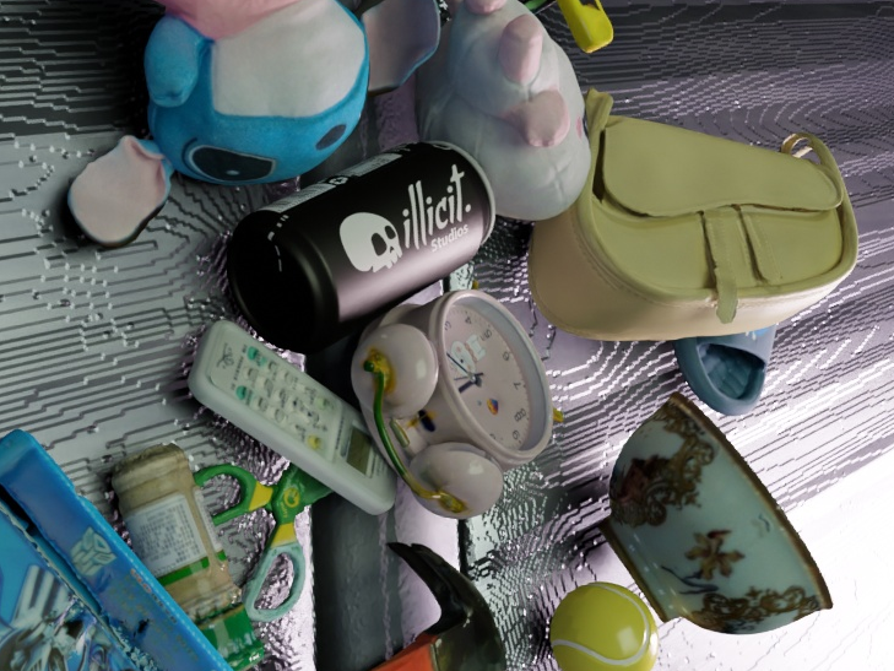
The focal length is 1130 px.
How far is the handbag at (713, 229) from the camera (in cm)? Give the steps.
Opposite edges: (529, 240), (858, 240)
True size parallel to the image plane ≈ 22.4 cm
Apparent size = 858 - 529 = 329 px
Depth = focal length * true size / apparent size = 1130 * 22.4 / 329 = 76.9 cm
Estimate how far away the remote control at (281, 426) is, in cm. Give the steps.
Opposite edges: (195, 350), (395, 488)
True size parallel to the image plane ≈ 12.8 cm
Apparent size = sqrt((395 - 195)^2 + (488 - 350)^2) = 243 px
Depth = focal length * true size / apparent size = 1130 * 12.8 / 243 = 59.5 cm
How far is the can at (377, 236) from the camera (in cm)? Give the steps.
Opposite edges: (235, 305), (487, 180)
True size parallel to the image plane ≈ 15.5 cm
Apparent size = sqrt((487 - 235)^2 + (305 - 180)^2) = 281 px
Depth = focal length * true size / apparent size = 1130 * 15.5 / 281 = 62.3 cm
